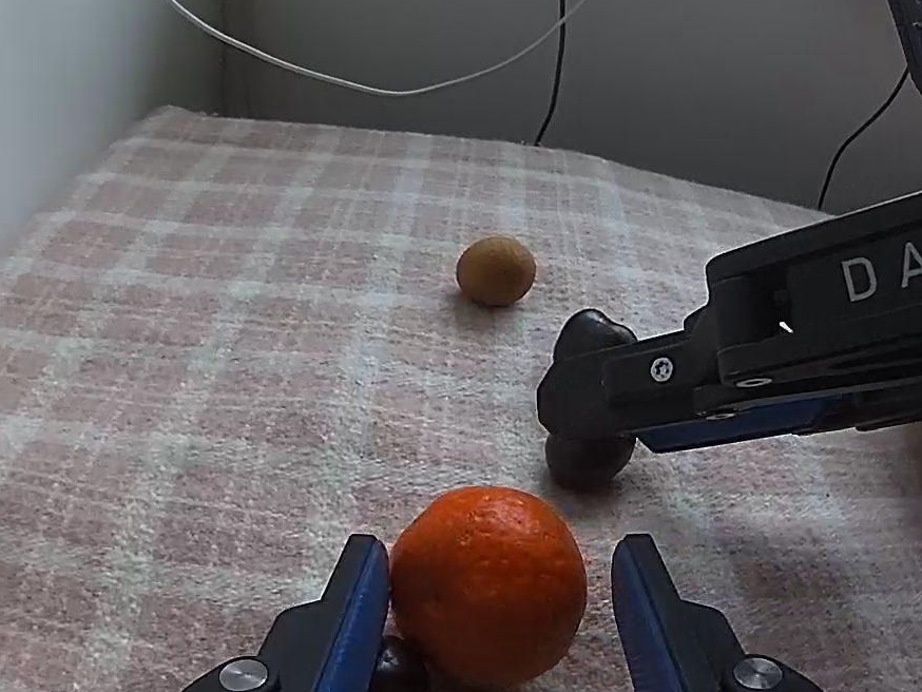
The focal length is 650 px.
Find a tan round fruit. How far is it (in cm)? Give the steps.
Location: (493, 271)
Opposite edges: (470, 297), (523, 244)
Apparent span = sqrt((523 - 470)^2 + (297 - 244)^2) = 75 px
Physical span: about 2.6 cm
Distance = focal length * physical span / apparent span = 650 * 2.6 / 75 = 22.5 cm
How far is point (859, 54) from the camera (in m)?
0.40
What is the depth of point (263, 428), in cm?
16.9
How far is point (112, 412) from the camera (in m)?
0.16
